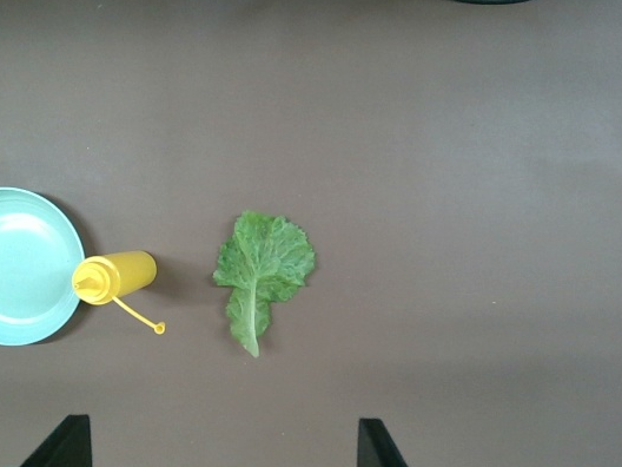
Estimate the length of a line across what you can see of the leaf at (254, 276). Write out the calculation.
Actual span ≈ 13.9 cm
Opposite edges: (228, 316), (290, 222)
Apparent span = sqrt((290 - 228)^2 + (316 - 222)^2) = 113 px
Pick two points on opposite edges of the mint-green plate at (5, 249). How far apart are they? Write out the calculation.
Actual span ≈ 19.9 cm
Opposite edges: (7, 188), (7, 344)
Apparent span = 344 - 188 = 156 px
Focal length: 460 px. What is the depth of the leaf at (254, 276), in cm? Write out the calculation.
Depth = focal length * actual span / apparent span = 460 * 13.9 / 113 = 56.6 cm
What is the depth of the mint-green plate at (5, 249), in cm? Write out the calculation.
Depth = focal length * actual span / apparent span = 460 * 19.9 / 156 = 58.7 cm
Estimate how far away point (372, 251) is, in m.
0.562
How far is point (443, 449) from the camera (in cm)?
57.7
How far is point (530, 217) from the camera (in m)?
0.547
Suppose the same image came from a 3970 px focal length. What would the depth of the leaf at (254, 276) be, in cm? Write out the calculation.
Depth = focal length * actual span / apparent span = 3970 * 13.9 / 113 = 488.3 cm
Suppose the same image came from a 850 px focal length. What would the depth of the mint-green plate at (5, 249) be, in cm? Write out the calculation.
Depth = focal length * actual span / apparent span = 850 * 19.9 / 156 = 108.4 cm
